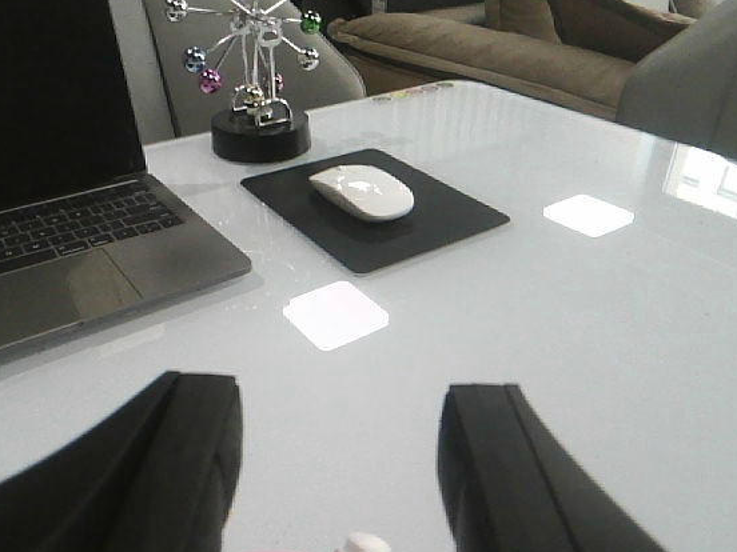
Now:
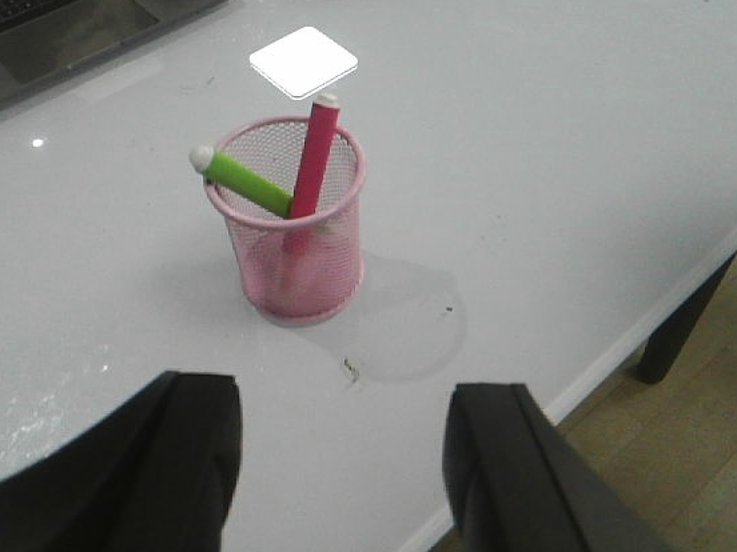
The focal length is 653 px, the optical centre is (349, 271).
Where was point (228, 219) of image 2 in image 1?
out of view
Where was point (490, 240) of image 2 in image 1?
out of view
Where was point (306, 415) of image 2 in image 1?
out of view
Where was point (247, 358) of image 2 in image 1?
out of view
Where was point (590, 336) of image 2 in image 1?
out of view
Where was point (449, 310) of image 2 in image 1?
out of view
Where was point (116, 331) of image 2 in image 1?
out of view
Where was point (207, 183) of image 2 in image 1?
out of view
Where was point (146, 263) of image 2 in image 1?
out of view
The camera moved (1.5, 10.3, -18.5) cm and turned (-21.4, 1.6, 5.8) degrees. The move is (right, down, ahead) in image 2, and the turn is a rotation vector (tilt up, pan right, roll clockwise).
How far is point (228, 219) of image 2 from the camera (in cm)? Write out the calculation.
In image 1: out of view, so can't triangulate
Estimated depth ≈ 33.7 cm
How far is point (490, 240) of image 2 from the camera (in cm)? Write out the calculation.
In image 1: out of view, so can't triangulate
Estimated depth ≈ 44.5 cm
